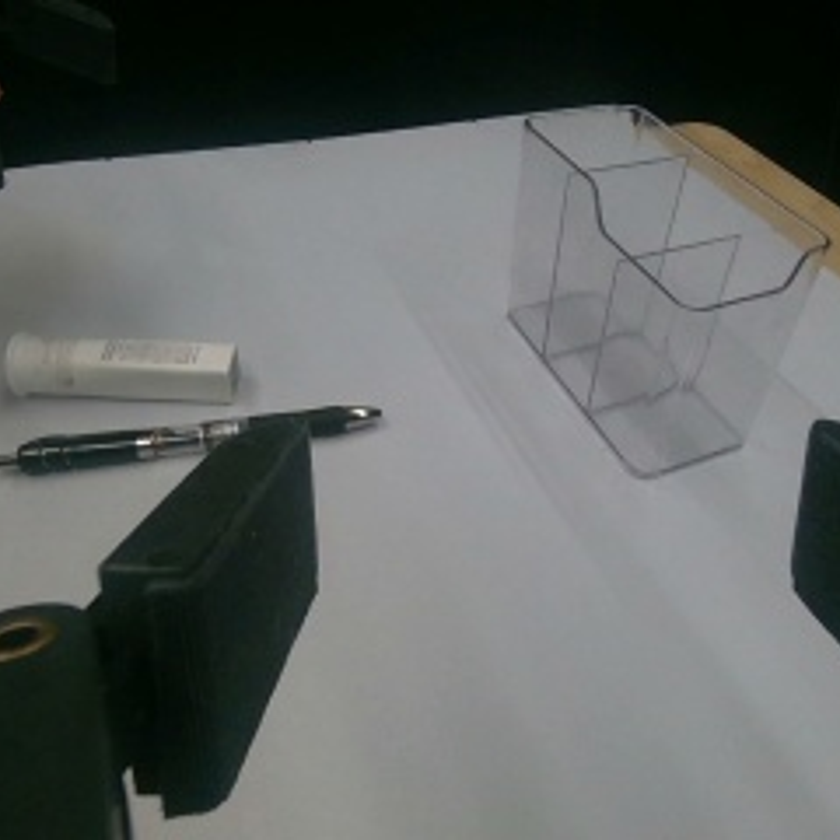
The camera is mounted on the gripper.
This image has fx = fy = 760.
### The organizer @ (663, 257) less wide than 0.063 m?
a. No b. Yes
a

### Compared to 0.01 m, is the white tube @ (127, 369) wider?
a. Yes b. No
a

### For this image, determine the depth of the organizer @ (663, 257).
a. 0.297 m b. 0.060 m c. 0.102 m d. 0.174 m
a

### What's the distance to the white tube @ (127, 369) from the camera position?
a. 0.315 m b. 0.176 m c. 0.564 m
a

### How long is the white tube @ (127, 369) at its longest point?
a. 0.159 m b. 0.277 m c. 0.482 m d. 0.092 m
d

